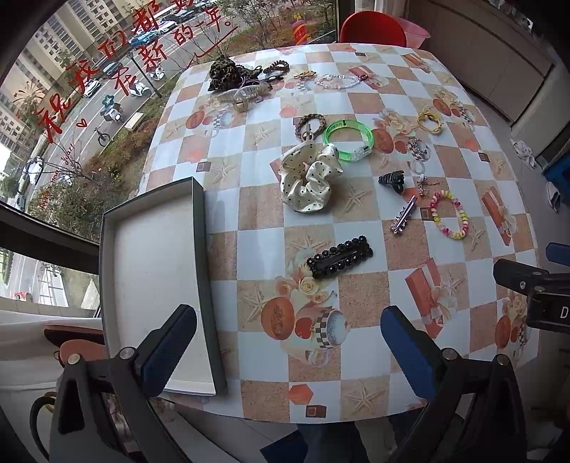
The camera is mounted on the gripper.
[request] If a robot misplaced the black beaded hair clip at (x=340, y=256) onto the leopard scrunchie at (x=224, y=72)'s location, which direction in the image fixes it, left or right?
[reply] right
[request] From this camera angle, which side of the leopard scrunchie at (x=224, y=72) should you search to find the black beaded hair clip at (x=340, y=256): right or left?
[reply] right
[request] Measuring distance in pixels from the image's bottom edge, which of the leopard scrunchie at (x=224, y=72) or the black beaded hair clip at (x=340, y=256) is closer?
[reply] the black beaded hair clip
